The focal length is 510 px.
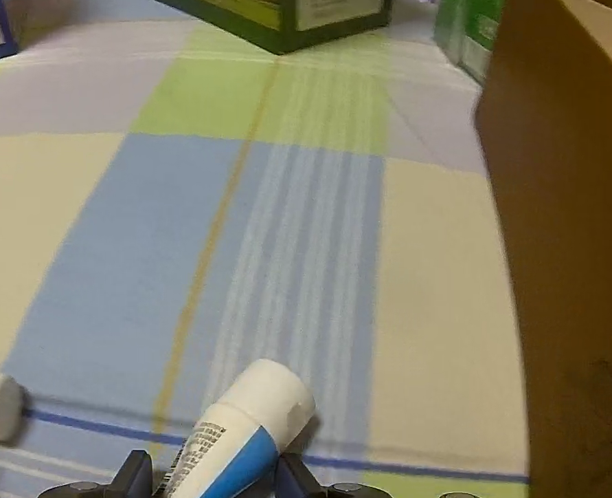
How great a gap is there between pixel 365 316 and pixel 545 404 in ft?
0.270

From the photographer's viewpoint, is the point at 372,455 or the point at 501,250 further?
the point at 501,250

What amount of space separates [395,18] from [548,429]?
0.383 m

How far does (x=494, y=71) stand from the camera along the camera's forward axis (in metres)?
0.286

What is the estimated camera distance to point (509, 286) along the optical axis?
0.772 ft

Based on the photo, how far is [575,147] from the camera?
0.177m

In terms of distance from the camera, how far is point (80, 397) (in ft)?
0.575

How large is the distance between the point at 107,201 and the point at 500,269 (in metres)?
0.197

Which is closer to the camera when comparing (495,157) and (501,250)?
(501,250)

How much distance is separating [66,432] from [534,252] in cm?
20.5

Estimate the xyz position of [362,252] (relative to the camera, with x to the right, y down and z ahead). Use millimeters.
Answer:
(26, 1, 238)

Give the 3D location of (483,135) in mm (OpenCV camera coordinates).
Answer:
(112, -73, 305)

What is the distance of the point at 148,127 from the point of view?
290 mm

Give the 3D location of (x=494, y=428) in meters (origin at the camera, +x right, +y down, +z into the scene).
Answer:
(0.076, 0.066, 0.185)

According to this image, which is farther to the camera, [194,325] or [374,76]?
[374,76]

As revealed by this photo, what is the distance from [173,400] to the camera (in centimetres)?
17.9

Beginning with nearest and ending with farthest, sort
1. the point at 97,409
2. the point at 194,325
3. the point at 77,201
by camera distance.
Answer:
the point at 97,409 < the point at 194,325 < the point at 77,201

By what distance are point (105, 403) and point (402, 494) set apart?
11.4 cm

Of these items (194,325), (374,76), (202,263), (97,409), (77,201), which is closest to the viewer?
(97,409)

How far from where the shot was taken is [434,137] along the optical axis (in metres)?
0.309

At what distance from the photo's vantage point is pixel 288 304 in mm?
214

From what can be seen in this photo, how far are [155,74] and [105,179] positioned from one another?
0.378 feet

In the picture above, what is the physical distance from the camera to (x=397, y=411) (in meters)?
0.186
